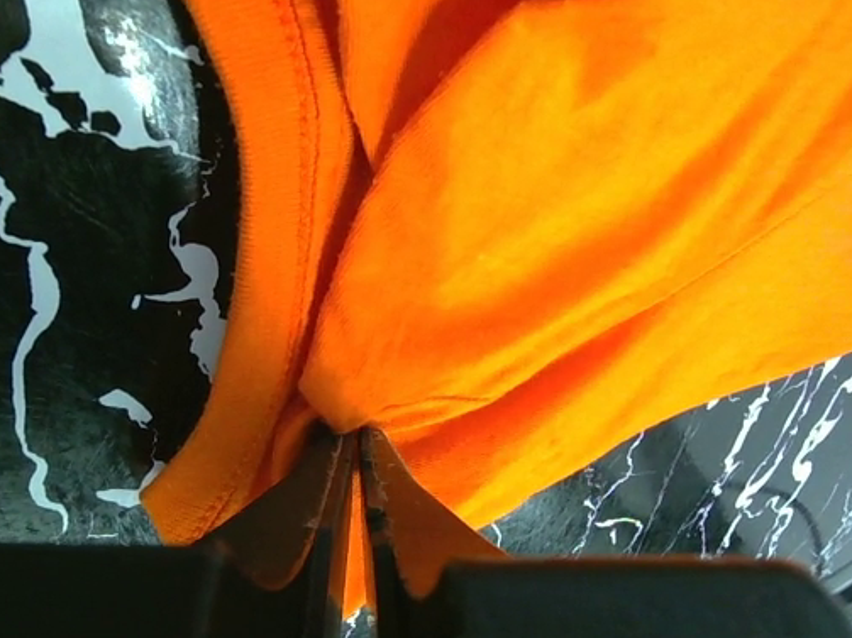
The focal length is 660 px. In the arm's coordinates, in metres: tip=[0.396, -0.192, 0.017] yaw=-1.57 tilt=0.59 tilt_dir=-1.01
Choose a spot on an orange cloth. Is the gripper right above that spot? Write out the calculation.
Orange cloth: at (569, 190)
Where the gripper would land: (347, 437)
Offset right in the image ≈ 0.046 m
Offset up in the image ≈ 0.053 m
Image right, in the arm's axes = (cos(yaw), sin(yaw)) = (cos(-1.57), sin(-1.57)) = (0.001, -1.000)
Image up, in the arm's axes = (-sin(yaw), cos(yaw)) = (1.000, 0.001)
Move = offset right × image right + offset up × image up = 0.046 × (0.001, -1.000) + 0.053 × (1.000, 0.001) = (0.053, -0.046) m
Target = tip + move = (0.396, -0.192) + (0.053, -0.046) = (0.449, -0.238) m
Length of the move = √(0.053² + (-0.046)²) = 0.070 m
Lined up (within 0.02 m)? 0.070 ≥ 0.02, so no
